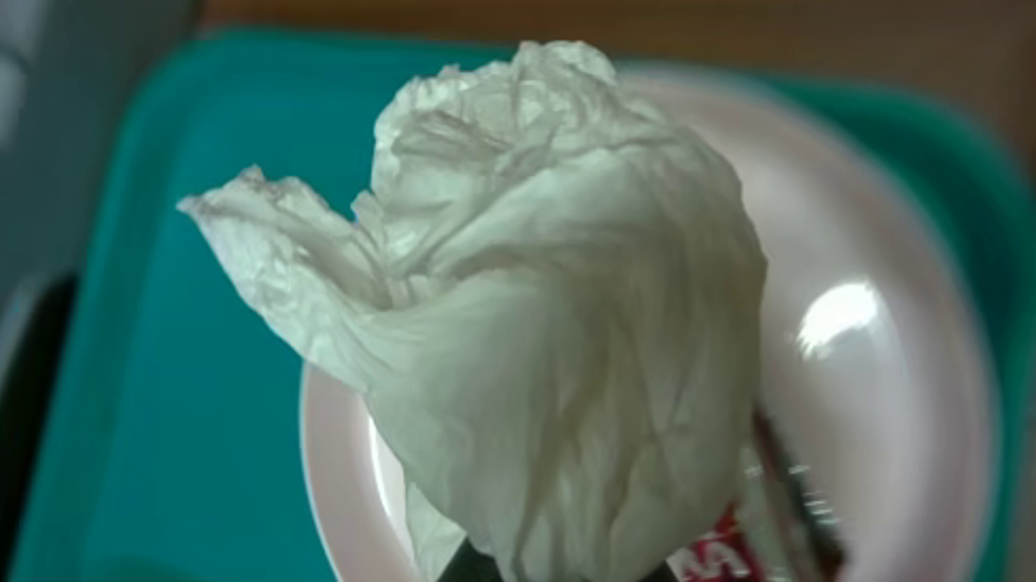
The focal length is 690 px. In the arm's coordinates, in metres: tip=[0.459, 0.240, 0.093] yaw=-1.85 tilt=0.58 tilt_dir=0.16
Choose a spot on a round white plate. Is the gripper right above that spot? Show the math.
Round white plate: pixel (875, 374)
Where the gripper would land: (657, 439)
Offset right in the picture: about 0.057 m
Offset up in the picture: about 0.019 m
Picture right, in the arm's axes = (cos(yaw), sin(yaw)) = (cos(-1.85), sin(-1.85)) = (-0.276, -0.961)
Picture up, in the arm's axes = (-sin(yaw), cos(yaw)) = (0.961, -0.276)
Move = offset right * picture right + offset up * picture up = 0.057 * (-0.276, -0.961) + 0.019 * (0.961, -0.276) = (0.003, -0.060) m
New position = tip + move = (0.459, 0.240) + (0.003, -0.060) = (0.462, 0.180) m
Distance to move = sqrt(0.003^2 + (-0.060)^2) = 0.060 m
Lined up (within 0.02 m)? 0.060 >= 0.02, so no
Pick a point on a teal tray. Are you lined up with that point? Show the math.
Teal tray: pixel (168, 570)
Where the gripper would land: (657, 439)
Offset right in the picture: about -0.170 m
Offset up in the picture: about -0.052 m
Picture right, in the arm's axes = (cos(yaw), sin(yaw)) = (cos(-1.85), sin(-1.85)) = (-0.276, -0.961)
Picture up, in the arm's axes = (-sin(yaw), cos(yaw)) = (0.961, -0.276)
Move = offset right * picture right + offset up * picture up = -0.170 * (-0.276, -0.961) + (-0.052) * (0.961, -0.276) = (-0.003, 0.178) m
New position = tip + move = (0.459, 0.240) + (-0.003, 0.178) = (0.456, 0.418) m
Distance to move = sqrt((-0.003)^2 + 0.178^2) = 0.178 m
Lined up (within 0.02 m)? 0.178 >= 0.02, so no
